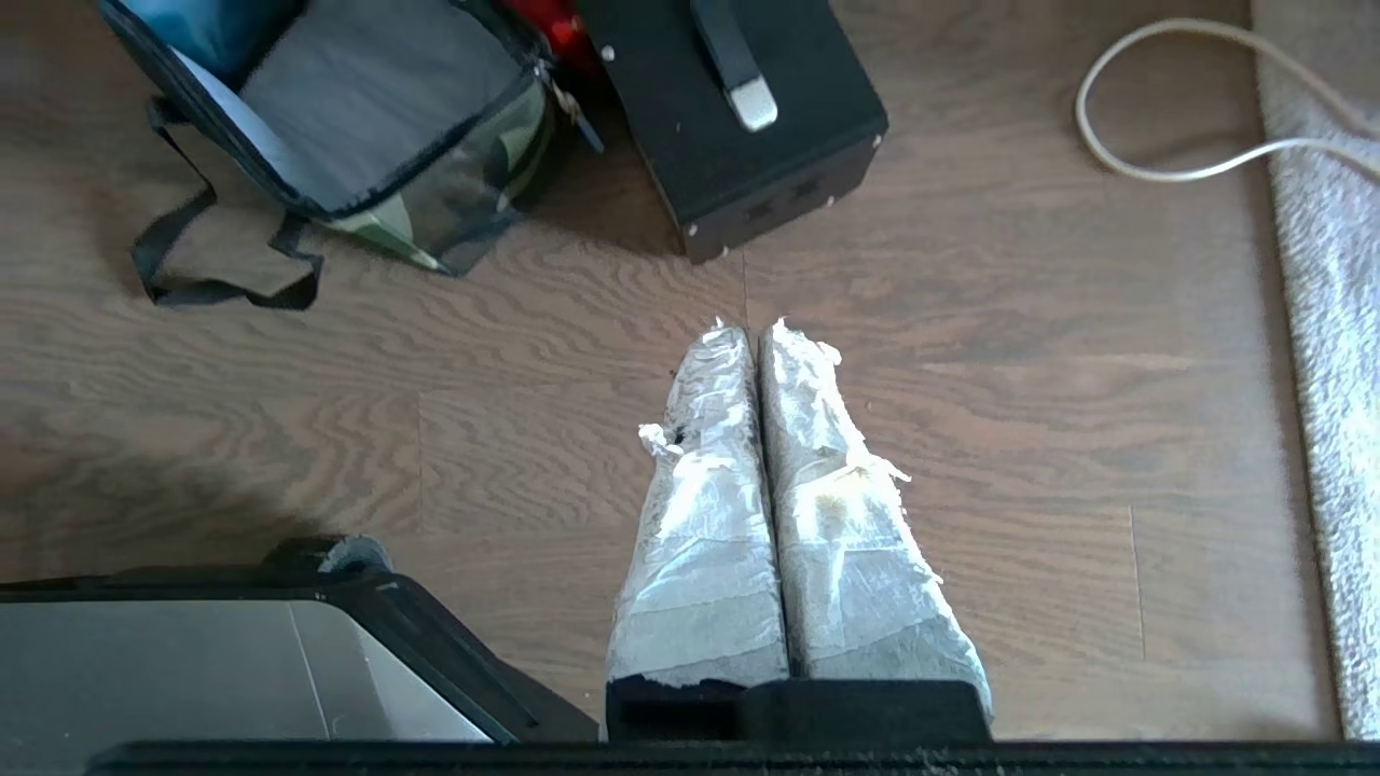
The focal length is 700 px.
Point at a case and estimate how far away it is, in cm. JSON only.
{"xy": [755, 141], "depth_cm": 48.9}
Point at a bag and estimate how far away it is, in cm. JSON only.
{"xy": [377, 98], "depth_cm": 65.4}
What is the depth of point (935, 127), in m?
0.62
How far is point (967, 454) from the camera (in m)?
0.60
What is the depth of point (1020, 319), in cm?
60.5
